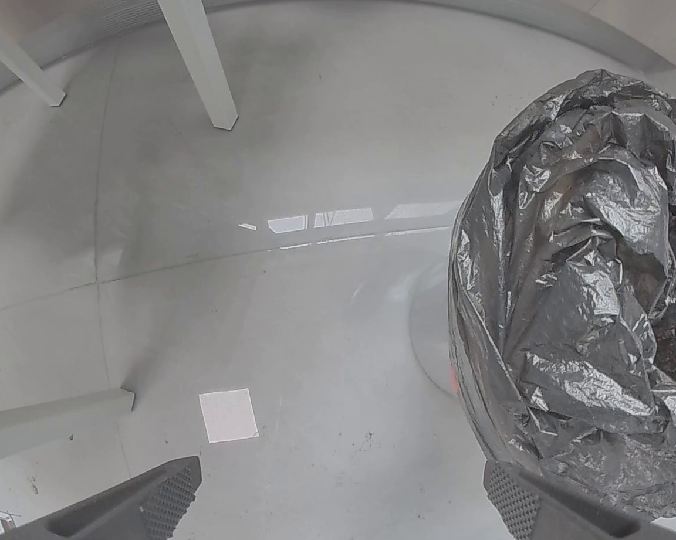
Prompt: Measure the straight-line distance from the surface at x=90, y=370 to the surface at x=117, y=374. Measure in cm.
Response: I get 4.1 cm.

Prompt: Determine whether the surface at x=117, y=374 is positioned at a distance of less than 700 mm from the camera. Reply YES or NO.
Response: YES

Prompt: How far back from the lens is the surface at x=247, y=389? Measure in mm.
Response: Roughly 303 mm from the viewpoint.

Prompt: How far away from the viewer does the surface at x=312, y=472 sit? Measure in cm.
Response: The camera is 28.8 cm from the surface at x=312, y=472.

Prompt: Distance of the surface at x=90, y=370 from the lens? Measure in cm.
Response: The surface at x=90, y=370 sits about 28.9 cm away.

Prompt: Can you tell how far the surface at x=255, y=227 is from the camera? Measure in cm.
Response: About 34.6 cm.

